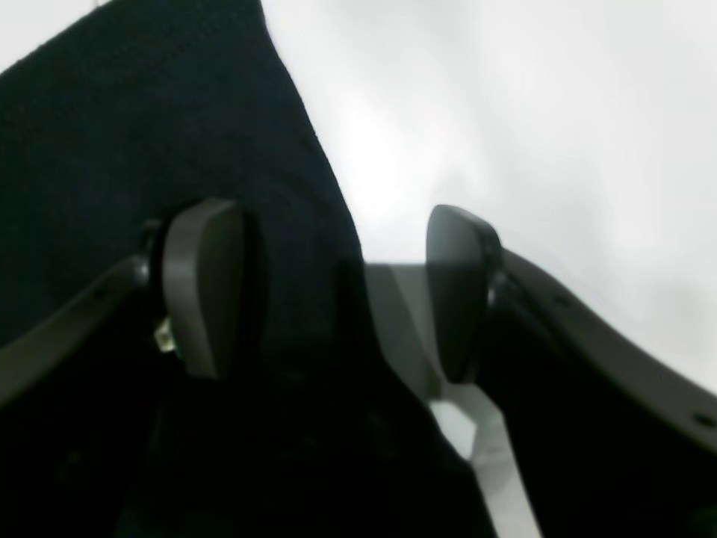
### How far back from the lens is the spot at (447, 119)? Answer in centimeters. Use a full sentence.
The image puts the spot at (447, 119) at a depth of 13.8 cm.

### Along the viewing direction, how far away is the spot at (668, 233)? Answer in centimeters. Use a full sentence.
The z-distance from the camera to the spot at (668, 233) is 13.5 cm.

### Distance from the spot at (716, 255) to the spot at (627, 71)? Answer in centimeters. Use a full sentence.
From the spot at (627, 71) to the spot at (716, 255) it is 6.4 cm.

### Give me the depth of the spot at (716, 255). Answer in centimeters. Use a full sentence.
From where the picture was taken, the spot at (716, 255) is about 13.4 cm away.

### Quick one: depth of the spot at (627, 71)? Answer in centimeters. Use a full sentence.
The camera is separated from the spot at (627, 71) by 13.4 cm.

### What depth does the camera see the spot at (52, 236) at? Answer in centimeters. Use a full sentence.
Along the camera's viewing axis, the spot at (52, 236) is 12.3 cm out.

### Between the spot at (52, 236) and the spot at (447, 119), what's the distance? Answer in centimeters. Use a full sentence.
The distance from the spot at (52, 236) to the spot at (447, 119) is 13.3 cm.

